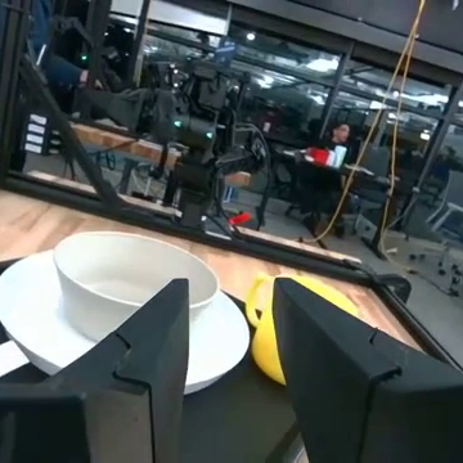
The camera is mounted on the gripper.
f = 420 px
range to the bowl at x=125, y=278 from gripper tips: 15.8 in
